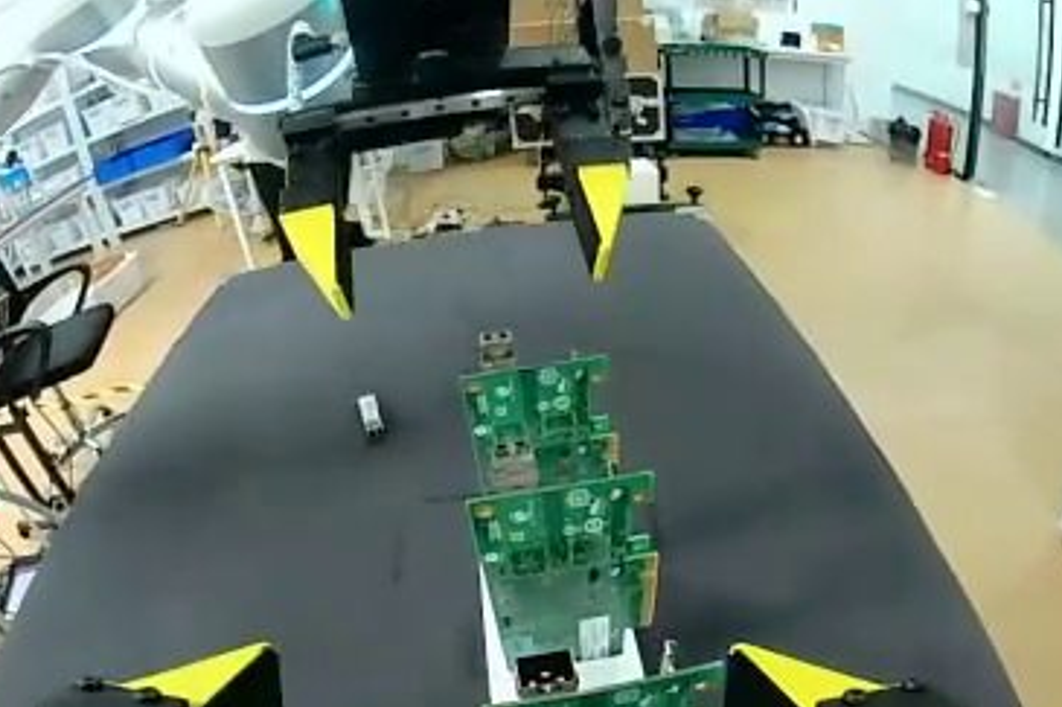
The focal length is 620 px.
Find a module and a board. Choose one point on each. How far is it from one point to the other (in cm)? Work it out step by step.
Module: pixel (568, 548), depth ≈ 22.8 cm
Board: pixel (536, 423), depth ≈ 28.0 cm
Difference across the image ≈ 5.0 cm
Depth difference = 28.0 - 22.8 = 5.2 cm
Total distance = sqrt(difference across the image^2 + depth difference^2) = sqrt(5.0^2 + 5.2^2) = 7.2 cm
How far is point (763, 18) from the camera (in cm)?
327.0
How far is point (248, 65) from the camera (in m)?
0.318
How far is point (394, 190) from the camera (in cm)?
324.8
